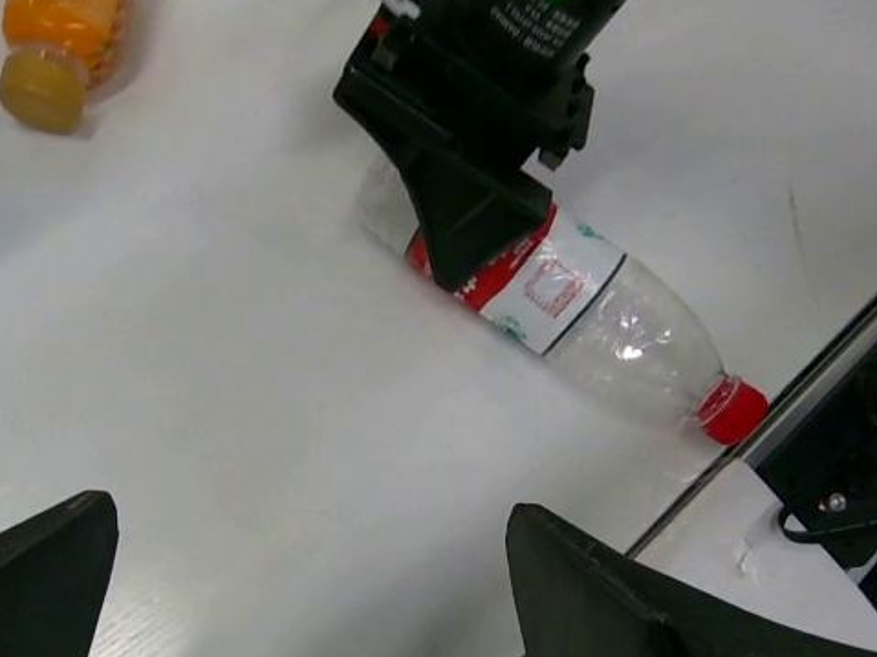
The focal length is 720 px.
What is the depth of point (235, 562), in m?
0.328
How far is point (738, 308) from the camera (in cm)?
41.9
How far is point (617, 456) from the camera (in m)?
0.375
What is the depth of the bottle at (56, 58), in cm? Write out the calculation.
Real size: about 5.3 cm
Edges: (8, 56), (117, 62)
Size in pixels = sqrt((117 - 8)^2 + (62 - 56)^2) = 109 px
Depth = focal length * real size / size in pixels = 720 * 5.3 / 109 = 35.0 cm
